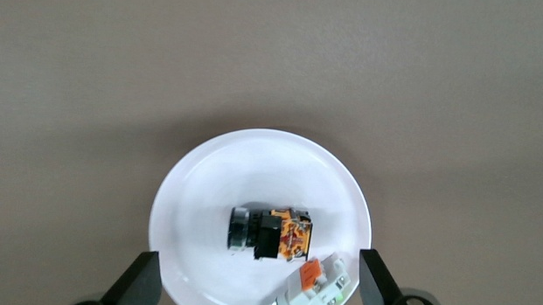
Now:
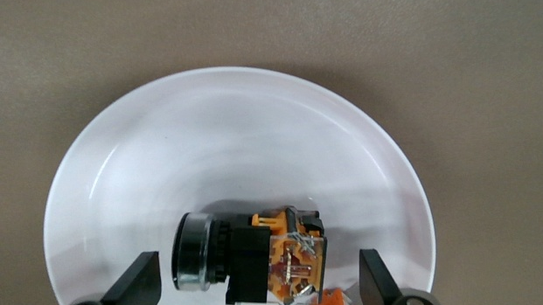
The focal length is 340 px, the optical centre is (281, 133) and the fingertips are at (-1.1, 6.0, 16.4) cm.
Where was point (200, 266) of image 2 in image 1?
[243, 236]
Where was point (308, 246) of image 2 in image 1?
[302, 227]
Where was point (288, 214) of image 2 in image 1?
[291, 211]
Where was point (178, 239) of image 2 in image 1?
[231, 220]
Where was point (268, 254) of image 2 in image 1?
[280, 230]
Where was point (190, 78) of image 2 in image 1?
[242, 133]
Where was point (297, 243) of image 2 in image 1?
[296, 225]
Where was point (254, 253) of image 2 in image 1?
[272, 230]
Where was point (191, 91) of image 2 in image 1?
[241, 139]
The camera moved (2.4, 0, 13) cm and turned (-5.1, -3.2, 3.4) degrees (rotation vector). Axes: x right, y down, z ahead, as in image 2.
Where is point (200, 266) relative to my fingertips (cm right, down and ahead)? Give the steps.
Match in image 1: (243, 236)
Lens distortion: small
With the camera's turn undone = (243, 236) rotated by (5.1, 3.2, -3.4) degrees = (268, 205)
Shift in x = 268 - 200 = 68 px
Pixels from centre = 268 - 281 = -13 px
Depth = (focal length · move right - pixels from centre · move ahead) / shift = (340 · 2.4 - (-13) · 13) / 68 = (816 - (-169)) / 68 = 985 / 68 = 14.5 cm
Right of the camera = (x - centre x) · depth / focal length = (200 - 281) · 14.5 / 340 = -3.5 cm
Down from the camera = (y - centre y) · depth / focal length = (266 - 133) · 14.5 / 340 = 5.7 cm
Offset = (right, down, depth) - fingertips = (-3.5, 5.7, 14.5) - (-1.1, 6.0, 16.4) = (-2.4, -0.3, -1.9) cm
Between the fingers? maybe
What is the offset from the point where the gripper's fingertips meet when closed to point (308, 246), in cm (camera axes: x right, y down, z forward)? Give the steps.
Match in image 1: (302, 227)
Lens distortion: small
With the camera's turn undone = (302, 227) rotated by (5.1, 3.2, -3.4) degrees = (325, 194)
Shift in y = 194 - 246 = -52 px
Pixels from centre = 194 - 133 = 61 px
Depth = (focal length · move down - pixels from centre · move ahead) / shift = (340 · 0 - 61 · 13) / (-52) = (0 - 793) / (-52) = -793 / (-52) = 15.2 cm
Right of the camera = (x - centre x) · depth / focal length = (308 - 281) · 15.2 / 340 = 1.2 cm
Down from the camera = (y - centre y) · depth / focal length = (246 - 133) · 15.2 / 340 = 5.1 cm
Offset = (right, down, depth) - fingertips = (1.2, 5.1, 15.2) - (-1.1, 6.0, 16.4) = (2.3, -0.9, -1.2) cm
Between the fingers? maybe
